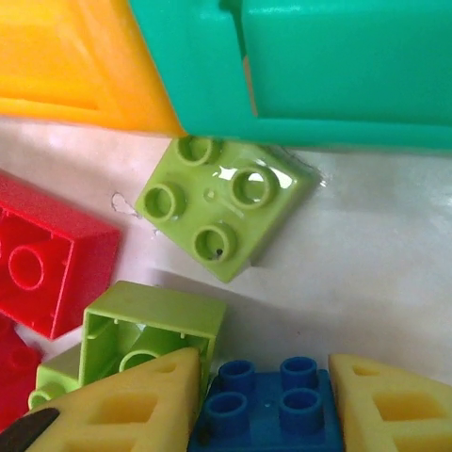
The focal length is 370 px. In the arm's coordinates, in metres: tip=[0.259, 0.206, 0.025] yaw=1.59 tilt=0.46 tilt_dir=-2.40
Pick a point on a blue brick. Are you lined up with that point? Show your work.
Blue brick: at (273, 411)
Where the gripper would land: (262, 369)
Offset right in the picture: about 0.006 m
Offset up in the picture: about -0.003 m
Picture right, in the arm's axes = (cos(yaw), sin(yaw)) = (cos(1.59), sin(1.59)) = (-0.019, 1.000)
Picture up, in the arm's axes = (-sin(yaw), cos(yaw)) = (-1.000, -0.019)
Move = offset right * picture right + offset up * picture up = 0.006 * (-0.019, 1.000) + (-0.003) * (-1.000, -0.019) = (0.003, 0.006) m
Goal = tip + move = (0.259, 0.206) + (0.003, 0.006) = (0.262, 0.212) m
Distance to move = sqrt(0.003^2 + 0.006^2) = 0.007 m
Lined up (within 0.02 m)? 0.007 < 0.02, so yes
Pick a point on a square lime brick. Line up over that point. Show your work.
Square lime brick: at (217, 195)
Where the gripper would land: (262, 369)
Offset right in the picture: about -0.009 m
Offset up in the picture: about 0.044 m
Picture right, in the arm's axes = (cos(yaw), sin(yaw)) = (cos(1.59), sin(1.59)) = (-0.019, 1.000)
Picture up, in the arm's axes = (-sin(yaw), cos(yaw)) = (-1.000, -0.019)
Move = offset right * picture right + offset up * picture up = -0.009 * (-0.019, 1.000) + 0.044 * (-1.000, -0.019) = (-0.044, -0.010) m
Goal = tip + move = (0.259, 0.206) + (-0.044, -0.010) = (0.215, 0.196) m
Distance to move = sqrt((-0.044)^2 + (-0.010)^2) = 0.045 m
Already lined up (within 0.02 m)? 0.045 >= 0.02, so no
